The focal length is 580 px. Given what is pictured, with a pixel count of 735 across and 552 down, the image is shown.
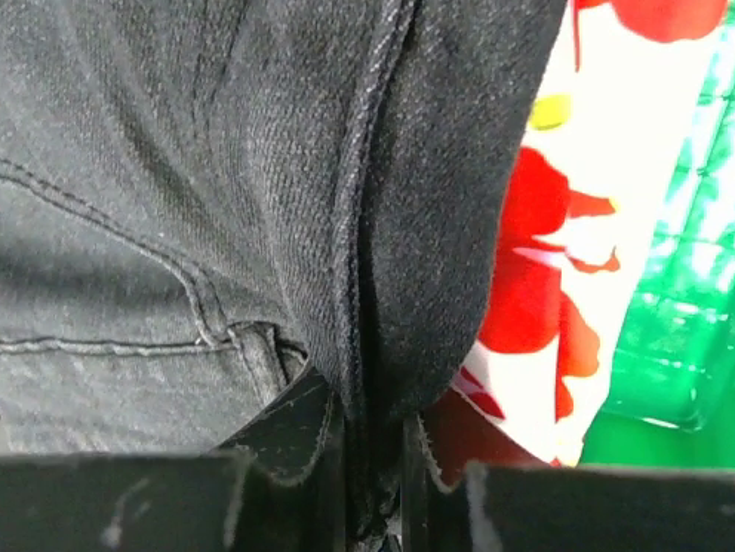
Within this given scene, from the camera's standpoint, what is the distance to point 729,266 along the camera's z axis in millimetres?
202

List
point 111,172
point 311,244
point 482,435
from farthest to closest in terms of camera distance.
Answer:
point 111,172, point 311,244, point 482,435

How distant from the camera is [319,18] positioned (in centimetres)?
9.6

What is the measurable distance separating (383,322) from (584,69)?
0.07 m

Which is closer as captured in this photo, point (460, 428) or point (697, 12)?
point (460, 428)

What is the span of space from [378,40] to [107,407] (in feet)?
0.55

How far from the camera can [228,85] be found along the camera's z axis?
12.8 cm

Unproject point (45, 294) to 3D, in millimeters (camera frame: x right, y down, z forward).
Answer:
(-107, 6, 196)

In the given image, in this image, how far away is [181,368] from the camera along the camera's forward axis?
184mm

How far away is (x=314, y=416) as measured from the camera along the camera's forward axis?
0.295 feet

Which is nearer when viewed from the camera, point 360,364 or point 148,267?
point 360,364

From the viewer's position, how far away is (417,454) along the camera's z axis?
0.08m

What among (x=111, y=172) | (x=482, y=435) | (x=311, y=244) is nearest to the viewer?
(x=482, y=435)

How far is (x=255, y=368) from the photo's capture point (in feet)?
0.58

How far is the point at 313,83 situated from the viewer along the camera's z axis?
0.322ft

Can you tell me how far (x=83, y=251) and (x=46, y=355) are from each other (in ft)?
0.13

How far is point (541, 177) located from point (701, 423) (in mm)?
161

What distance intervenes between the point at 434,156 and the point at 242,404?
0.12 metres

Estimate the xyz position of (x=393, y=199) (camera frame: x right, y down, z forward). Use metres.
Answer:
(0.005, -0.013, 0.099)

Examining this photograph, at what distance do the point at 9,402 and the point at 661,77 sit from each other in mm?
235

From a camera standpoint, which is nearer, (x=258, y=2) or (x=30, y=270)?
(x=258, y=2)

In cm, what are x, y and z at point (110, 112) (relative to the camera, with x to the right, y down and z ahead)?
(-6.6, -4.2, 15.2)

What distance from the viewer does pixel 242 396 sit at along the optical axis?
18.2 cm
